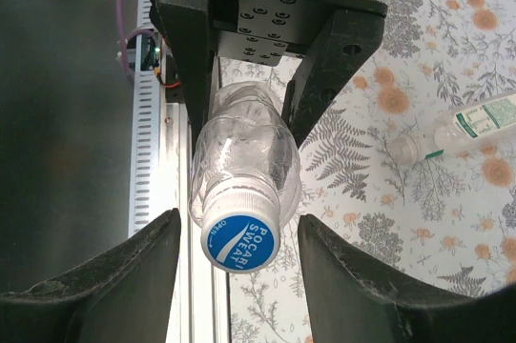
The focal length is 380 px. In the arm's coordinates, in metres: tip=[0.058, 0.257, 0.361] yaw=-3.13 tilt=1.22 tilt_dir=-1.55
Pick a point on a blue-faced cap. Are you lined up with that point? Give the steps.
Blue-faced cap: at (239, 242)
Going straight down, the gripper lands at: (238, 220)
Error right in the image ≈ 0.001 m
Error up in the image ≈ -0.011 m
Image right, in the arm's axes = (cos(yaw), sin(yaw)) = (cos(-3.13), sin(-3.13)) = (-1.000, -0.012)
Image up, in the arm's axes = (-sin(yaw), cos(yaw)) = (0.012, -1.000)
Move = error right × image right + error up × image up = 0.001 × (-1.000, -0.012) + (-0.011) × (0.012, -1.000) = (-0.001, 0.011) m
New position = tip + move = (0.058, 0.257) + (-0.001, 0.011) = (0.057, 0.268) m
Distance to move = √((-0.001)² + 0.011²) = 0.011 m
Lined up (within 0.02 m)? 0.011 < 0.02, so yes
